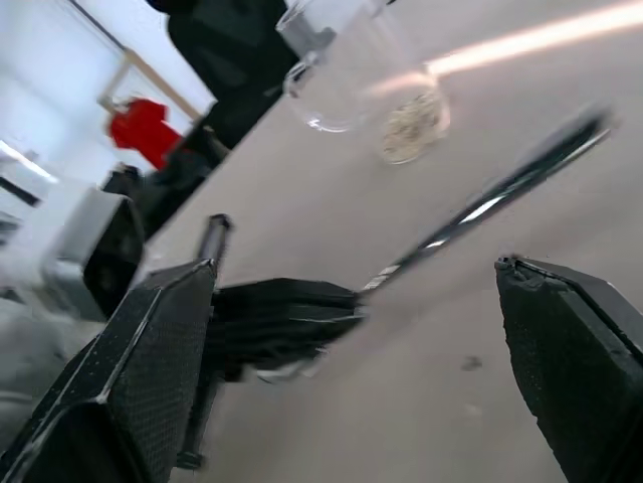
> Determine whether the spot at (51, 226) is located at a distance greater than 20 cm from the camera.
no
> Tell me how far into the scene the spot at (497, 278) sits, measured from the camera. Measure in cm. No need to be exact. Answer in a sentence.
It's about 10 cm away.
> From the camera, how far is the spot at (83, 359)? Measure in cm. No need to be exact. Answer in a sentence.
The spot at (83, 359) sits about 6 cm away.
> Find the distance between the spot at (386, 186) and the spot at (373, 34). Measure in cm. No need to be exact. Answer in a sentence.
My estimate is 10 cm.
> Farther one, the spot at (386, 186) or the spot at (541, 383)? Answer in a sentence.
The spot at (386, 186) is further away.
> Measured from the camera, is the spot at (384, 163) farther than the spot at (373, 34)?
yes
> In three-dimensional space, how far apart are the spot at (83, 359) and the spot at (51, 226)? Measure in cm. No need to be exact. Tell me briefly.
About 10 cm, straight-line.
